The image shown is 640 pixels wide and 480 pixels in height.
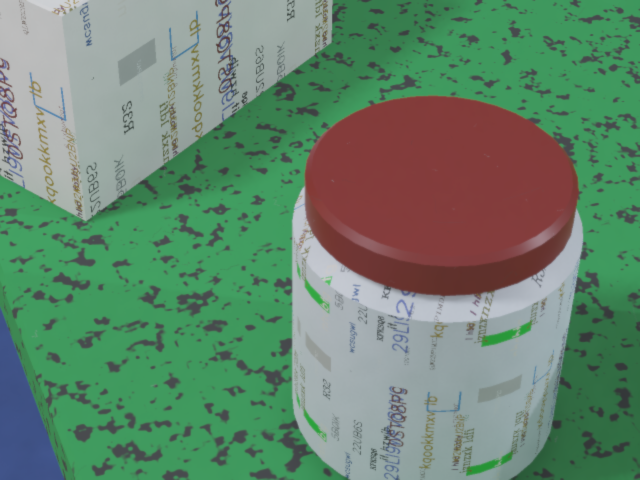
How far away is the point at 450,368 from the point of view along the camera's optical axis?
427mm

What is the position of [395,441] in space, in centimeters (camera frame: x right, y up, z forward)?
(2.3, -6.2, 45.0)

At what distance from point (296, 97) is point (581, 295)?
16.6cm

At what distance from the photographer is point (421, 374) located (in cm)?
42.9

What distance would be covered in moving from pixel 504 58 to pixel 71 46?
225mm

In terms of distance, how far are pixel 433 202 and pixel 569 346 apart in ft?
0.419

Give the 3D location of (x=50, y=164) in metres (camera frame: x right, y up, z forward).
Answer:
(-0.105, 0.029, 0.570)

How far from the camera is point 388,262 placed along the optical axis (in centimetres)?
40.9

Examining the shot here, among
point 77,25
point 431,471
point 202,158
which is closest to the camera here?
point 431,471

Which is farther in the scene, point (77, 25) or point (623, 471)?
point (77, 25)

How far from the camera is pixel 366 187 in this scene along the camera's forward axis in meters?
0.428

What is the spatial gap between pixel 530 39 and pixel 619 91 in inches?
2.14

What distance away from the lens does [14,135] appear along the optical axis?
0.575m

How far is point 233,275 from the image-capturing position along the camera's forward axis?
0.554 meters

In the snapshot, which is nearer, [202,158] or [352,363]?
[352,363]

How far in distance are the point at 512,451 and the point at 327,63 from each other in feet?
0.838

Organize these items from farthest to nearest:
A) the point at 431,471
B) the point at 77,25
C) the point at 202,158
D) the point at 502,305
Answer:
the point at 202,158 > the point at 77,25 > the point at 431,471 > the point at 502,305

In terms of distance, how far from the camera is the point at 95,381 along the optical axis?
511 mm

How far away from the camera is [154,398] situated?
50.5cm

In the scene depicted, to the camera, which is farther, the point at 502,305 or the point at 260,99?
the point at 260,99

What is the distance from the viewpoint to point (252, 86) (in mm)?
635

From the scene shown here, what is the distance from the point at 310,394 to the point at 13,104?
0.182 metres

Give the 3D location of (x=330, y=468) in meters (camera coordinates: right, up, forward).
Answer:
(0.003, -0.075, 0.482)
